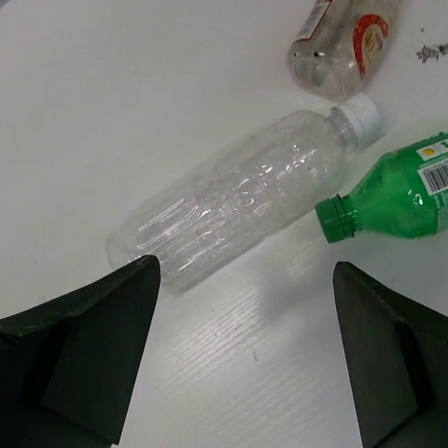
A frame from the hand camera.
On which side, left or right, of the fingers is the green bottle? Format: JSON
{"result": "right"}

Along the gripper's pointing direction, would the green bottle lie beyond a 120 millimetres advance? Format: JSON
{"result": false}

